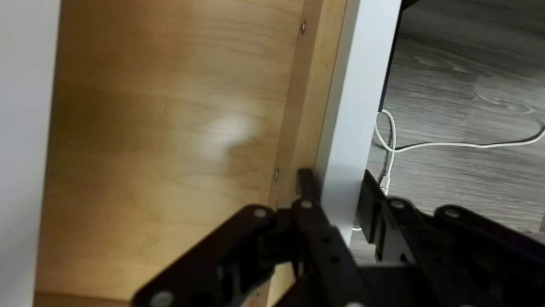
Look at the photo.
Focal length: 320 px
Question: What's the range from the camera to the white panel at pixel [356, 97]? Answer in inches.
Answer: 5.8 in

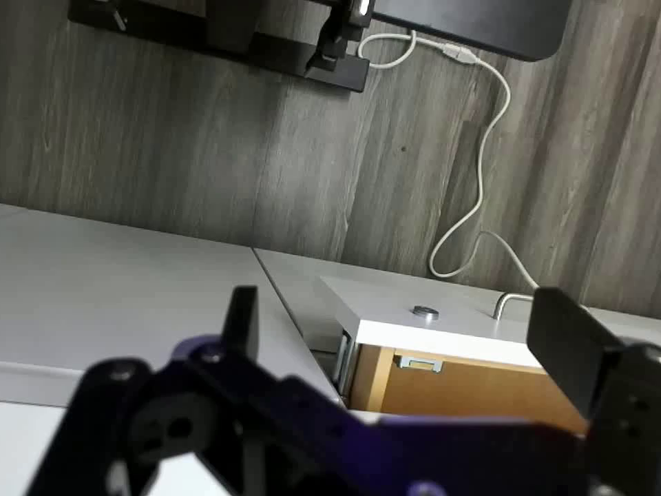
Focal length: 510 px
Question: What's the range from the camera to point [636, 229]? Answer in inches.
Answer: 57.5 in

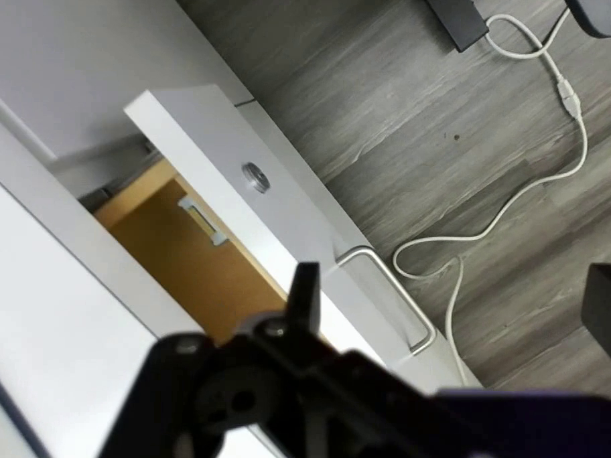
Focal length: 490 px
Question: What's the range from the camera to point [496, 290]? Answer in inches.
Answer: 46.5 in

